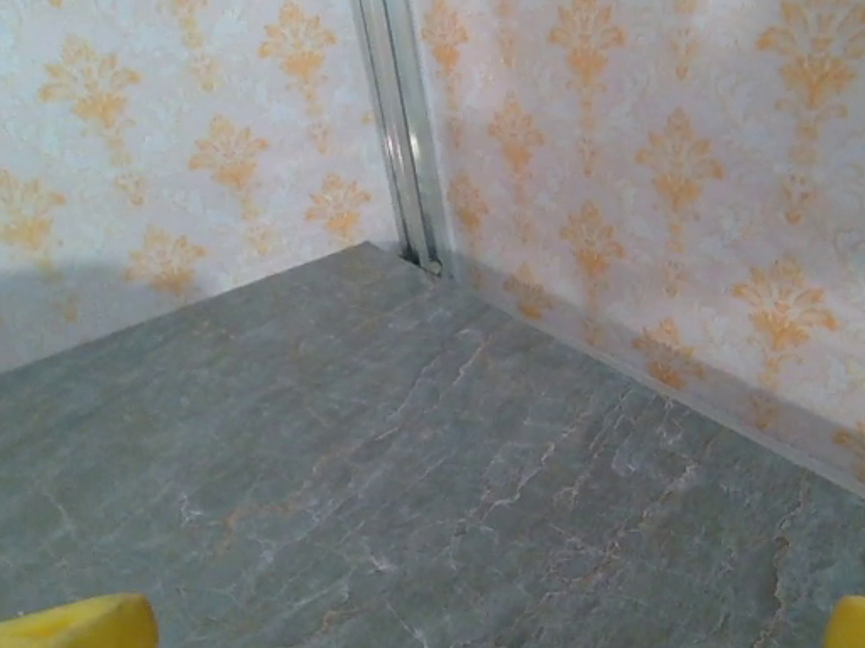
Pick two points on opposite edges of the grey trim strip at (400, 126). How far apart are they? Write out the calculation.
Actual span ~ 4.4 cm
Edges: (380, 130), (430, 122)
Apparent span = sqrt((430 - 380)**2 + (130 - 122)**2) = 51 px
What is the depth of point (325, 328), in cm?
45.2
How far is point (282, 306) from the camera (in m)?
0.489
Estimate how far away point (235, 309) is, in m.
0.496
